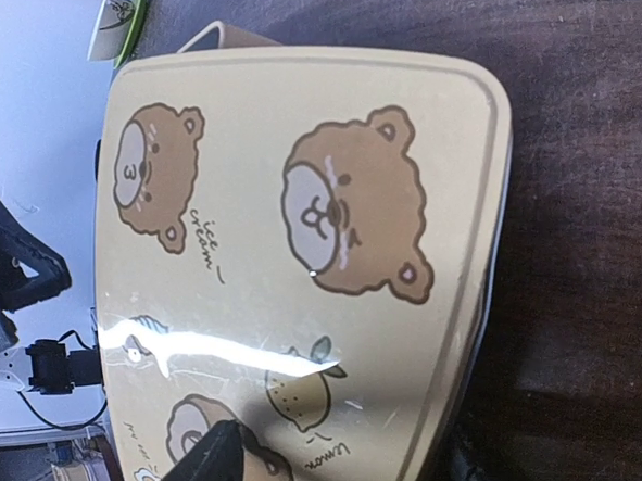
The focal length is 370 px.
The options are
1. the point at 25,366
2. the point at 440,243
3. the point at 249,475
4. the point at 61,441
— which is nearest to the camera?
the point at 440,243

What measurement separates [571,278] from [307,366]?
65 millimetres

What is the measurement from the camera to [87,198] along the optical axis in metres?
0.666

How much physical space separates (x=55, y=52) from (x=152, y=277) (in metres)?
0.818

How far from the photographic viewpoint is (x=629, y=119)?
60 millimetres

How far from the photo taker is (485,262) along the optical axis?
63 mm

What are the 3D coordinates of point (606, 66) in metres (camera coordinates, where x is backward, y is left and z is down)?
(-0.062, -0.067, -0.042)

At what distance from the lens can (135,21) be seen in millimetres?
420

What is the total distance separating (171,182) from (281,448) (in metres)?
0.076

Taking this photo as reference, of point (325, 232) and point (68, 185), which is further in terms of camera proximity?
point (68, 185)

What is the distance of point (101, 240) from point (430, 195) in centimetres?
10.2

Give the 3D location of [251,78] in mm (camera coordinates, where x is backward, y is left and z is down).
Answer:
(-80, 17, -38)

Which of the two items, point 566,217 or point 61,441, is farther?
point 61,441

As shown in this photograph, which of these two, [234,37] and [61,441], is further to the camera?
[61,441]

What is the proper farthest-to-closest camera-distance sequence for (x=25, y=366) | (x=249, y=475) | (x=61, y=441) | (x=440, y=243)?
(x=61, y=441)
(x=25, y=366)
(x=249, y=475)
(x=440, y=243)

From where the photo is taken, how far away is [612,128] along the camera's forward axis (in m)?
0.063

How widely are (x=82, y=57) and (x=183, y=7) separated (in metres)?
0.532

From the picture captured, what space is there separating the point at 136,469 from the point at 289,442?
0.090m

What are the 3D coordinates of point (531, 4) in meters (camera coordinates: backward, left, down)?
(-0.075, -0.057, -0.064)

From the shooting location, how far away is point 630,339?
0.059m

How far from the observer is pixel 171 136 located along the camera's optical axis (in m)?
0.091

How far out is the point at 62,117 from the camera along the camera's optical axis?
612 millimetres

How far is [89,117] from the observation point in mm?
651
